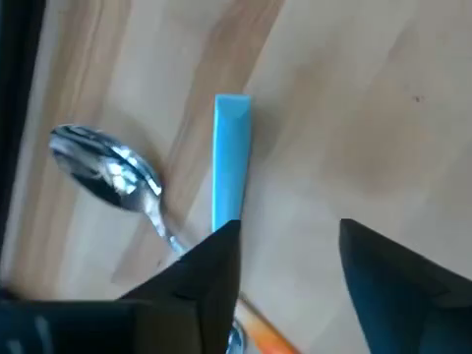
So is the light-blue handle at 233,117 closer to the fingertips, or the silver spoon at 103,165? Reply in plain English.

That's the light-blue handle.

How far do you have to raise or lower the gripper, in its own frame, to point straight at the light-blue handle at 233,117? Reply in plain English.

It's 1.5 inches up in the gripper's frame.

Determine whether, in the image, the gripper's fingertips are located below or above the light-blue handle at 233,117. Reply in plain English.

The gripper's fingertips appear below the light-blue handle at 233,117 in the image.

